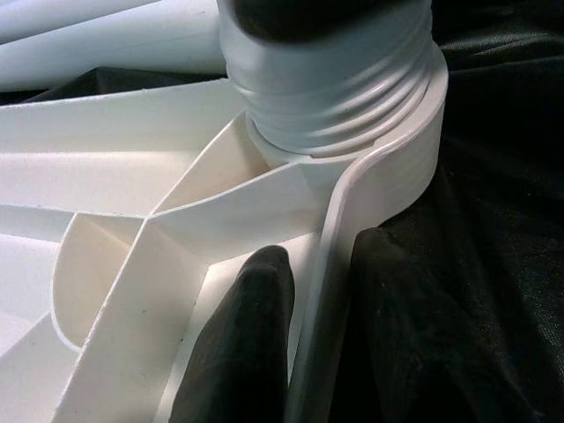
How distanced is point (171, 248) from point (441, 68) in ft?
0.336

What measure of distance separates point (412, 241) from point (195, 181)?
7.4 cm

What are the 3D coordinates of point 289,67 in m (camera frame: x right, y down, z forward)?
(0.001, -0.030, 0.073)

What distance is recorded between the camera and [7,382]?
12.6cm

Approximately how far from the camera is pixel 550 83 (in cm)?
11.3

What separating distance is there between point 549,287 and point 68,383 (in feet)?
0.414

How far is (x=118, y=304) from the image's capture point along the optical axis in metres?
0.111

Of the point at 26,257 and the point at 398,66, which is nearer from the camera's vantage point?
the point at 398,66

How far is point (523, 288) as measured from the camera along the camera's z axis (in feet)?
0.289

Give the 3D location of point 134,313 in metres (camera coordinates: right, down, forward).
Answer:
(-0.049, 0.033, 0.116)

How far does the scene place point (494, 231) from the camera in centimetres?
9.9

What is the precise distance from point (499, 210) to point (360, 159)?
4.9 centimetres

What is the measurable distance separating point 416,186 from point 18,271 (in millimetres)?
189

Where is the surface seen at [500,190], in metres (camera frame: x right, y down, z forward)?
(0.065, -0.007, 0.108)

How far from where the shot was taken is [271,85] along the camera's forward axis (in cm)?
7.9

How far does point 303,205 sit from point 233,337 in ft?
0.186

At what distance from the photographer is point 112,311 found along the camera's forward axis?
0.356ft

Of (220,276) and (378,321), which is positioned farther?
(220,276)

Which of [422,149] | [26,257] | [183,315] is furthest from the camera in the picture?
[26,257]

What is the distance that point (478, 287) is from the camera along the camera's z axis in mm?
91

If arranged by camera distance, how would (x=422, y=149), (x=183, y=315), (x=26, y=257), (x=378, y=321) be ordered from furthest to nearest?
(x=26, y=257) → (x=183, y=315) → (x=422, y=149) → (x=378, y=321)

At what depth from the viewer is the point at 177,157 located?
0.180 m

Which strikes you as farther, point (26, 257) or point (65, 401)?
point (26, 257)
